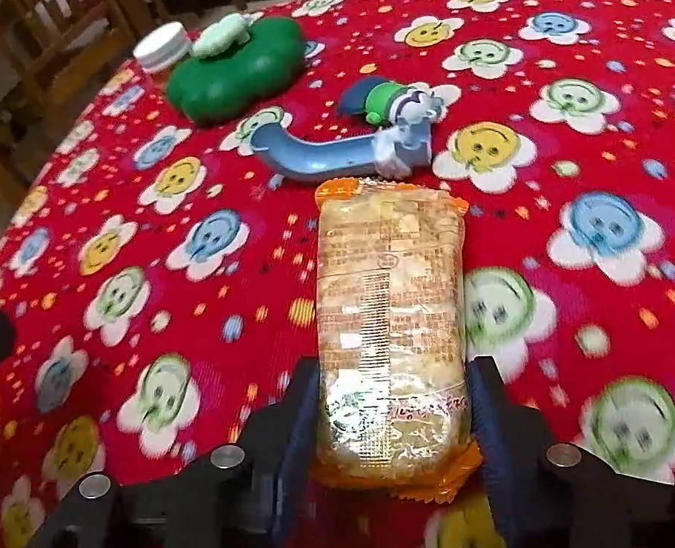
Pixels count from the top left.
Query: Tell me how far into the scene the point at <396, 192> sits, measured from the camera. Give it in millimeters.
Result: 141 millimeters.
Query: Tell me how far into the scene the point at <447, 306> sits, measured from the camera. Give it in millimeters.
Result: 114 millimeters.
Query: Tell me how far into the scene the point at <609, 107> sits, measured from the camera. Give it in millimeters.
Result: 163 millimeters.
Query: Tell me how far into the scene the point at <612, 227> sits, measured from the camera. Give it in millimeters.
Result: 134 millimeters.
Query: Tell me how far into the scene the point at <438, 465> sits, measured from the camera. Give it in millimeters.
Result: 99 millimeters.
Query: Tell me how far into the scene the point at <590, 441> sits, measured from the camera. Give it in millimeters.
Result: 103 millimeters.
